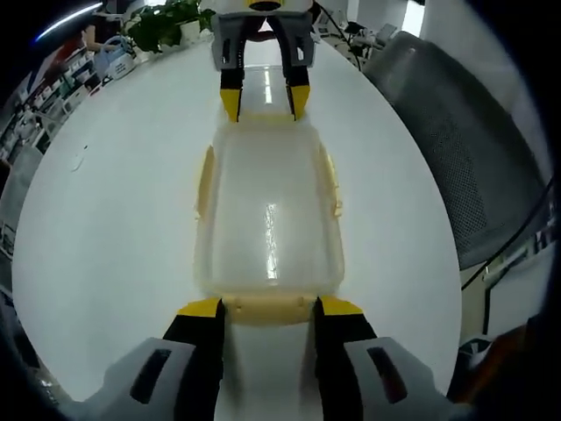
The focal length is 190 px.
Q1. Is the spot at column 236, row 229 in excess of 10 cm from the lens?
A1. Yes

